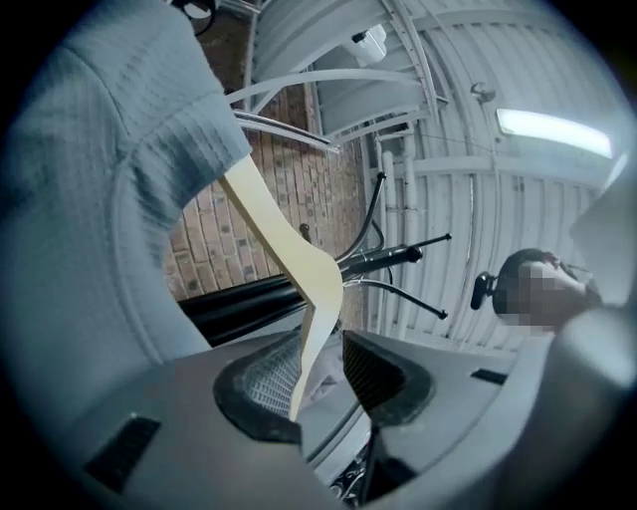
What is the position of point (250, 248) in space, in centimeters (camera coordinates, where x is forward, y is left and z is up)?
(63.1, 31.5, 4.1)

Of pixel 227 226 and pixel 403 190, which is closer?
pixel 227 226

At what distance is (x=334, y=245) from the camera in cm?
108.1

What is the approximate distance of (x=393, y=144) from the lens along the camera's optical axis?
1202 mm

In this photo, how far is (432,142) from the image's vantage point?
1.074 m

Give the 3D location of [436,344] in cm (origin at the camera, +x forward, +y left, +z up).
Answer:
(138.5, -137.4, -103.2)

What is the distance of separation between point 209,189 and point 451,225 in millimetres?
1869

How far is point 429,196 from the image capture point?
1.266 m

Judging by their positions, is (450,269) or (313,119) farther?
(450,269)

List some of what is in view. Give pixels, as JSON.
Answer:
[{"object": "garment", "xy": [90, 198]}, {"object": "hanger", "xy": [288, 249]}]

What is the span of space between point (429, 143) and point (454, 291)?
1.569 m

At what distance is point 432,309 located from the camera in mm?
272

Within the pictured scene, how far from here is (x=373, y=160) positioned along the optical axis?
4.436ft

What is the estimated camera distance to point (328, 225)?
101.1cm

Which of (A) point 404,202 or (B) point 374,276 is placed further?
(B) point 374,276

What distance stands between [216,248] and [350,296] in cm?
113.4

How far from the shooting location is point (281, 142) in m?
0.660

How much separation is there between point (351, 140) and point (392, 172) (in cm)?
45.7
